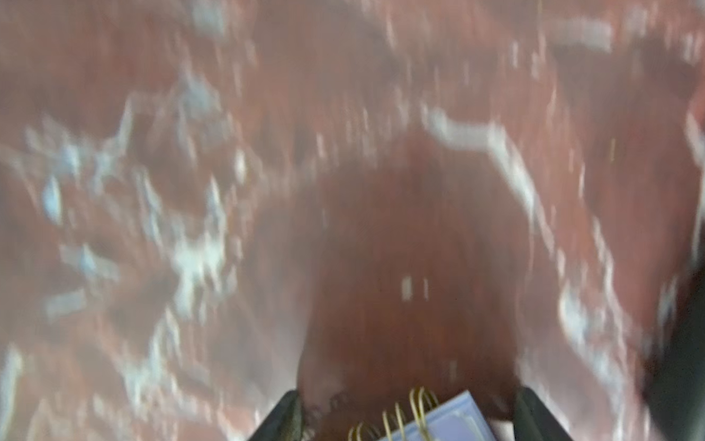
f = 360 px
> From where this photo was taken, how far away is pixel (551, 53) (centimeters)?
Approximately 7.8 cm.
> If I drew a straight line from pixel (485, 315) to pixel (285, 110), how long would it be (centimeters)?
Approximately 7.1 cm.
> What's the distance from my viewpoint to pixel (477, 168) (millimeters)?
Approximately 85 mm.
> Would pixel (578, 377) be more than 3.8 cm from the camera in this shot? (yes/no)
Yes.
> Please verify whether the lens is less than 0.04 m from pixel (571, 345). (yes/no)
No.
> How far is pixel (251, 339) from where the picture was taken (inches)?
Approximately 4.0 in.
